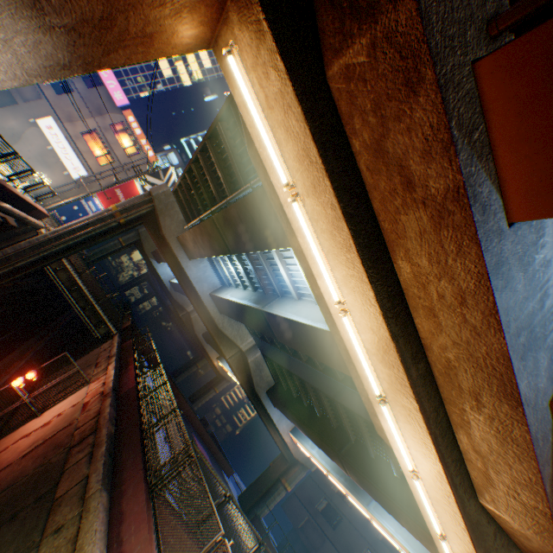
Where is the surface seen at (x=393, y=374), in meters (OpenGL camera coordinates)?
(2.31, -1.93, -5.45)

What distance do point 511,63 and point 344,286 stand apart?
3.61 meters

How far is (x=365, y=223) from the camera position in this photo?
4527mm

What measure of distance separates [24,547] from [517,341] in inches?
433

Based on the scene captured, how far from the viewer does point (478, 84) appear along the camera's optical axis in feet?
11.2

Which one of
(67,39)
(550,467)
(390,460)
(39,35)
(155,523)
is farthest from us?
(390,460)

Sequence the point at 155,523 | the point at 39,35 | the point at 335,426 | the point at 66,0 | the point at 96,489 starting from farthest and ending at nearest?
1. the point at 335,426
2. the point at 96,489
3. the point at 155,523
4. the point at 39,35
5. the point at 66,0

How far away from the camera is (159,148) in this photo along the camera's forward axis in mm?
58469

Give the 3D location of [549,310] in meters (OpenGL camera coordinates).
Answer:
(4.58, -0.57, -4.63)

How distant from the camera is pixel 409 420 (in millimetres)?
5871

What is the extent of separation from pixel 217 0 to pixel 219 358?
51.5 m

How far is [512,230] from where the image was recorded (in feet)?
12.9

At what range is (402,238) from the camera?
14.5 feet

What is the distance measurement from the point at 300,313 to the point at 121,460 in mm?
7923

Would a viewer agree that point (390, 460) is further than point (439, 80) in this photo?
Yes

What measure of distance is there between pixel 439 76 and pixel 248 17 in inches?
105

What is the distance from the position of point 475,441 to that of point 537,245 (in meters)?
3.96

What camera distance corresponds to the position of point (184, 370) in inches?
2527

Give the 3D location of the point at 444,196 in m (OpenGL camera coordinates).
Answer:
(2.17, 1.03, -3.57)

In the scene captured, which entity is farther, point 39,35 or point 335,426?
point 335,426

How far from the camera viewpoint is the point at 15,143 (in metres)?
26.8

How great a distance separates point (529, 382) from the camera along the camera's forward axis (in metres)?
4.33

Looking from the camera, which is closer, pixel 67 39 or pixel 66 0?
pixel 66 0
